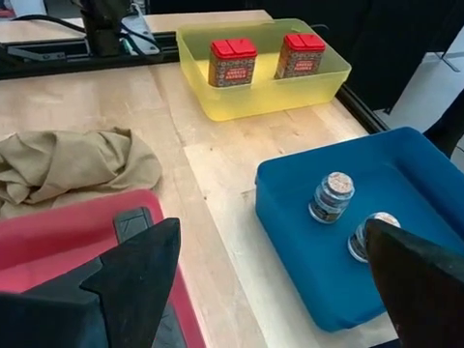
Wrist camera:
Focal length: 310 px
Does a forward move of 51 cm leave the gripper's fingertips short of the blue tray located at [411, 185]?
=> no
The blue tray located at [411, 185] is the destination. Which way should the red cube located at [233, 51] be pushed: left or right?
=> right
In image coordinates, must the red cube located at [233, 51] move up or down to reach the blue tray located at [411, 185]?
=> down
